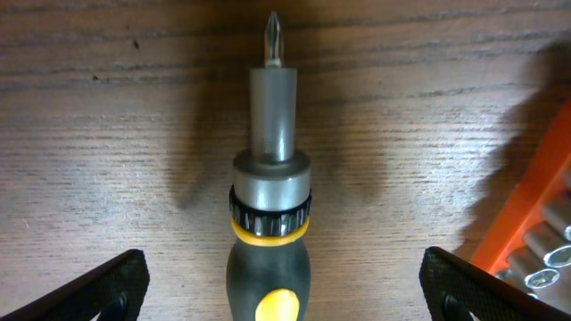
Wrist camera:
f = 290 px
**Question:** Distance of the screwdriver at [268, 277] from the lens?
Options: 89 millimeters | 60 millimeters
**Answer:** 89 millimeters

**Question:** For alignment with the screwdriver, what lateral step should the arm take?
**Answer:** Left 4 millimeters

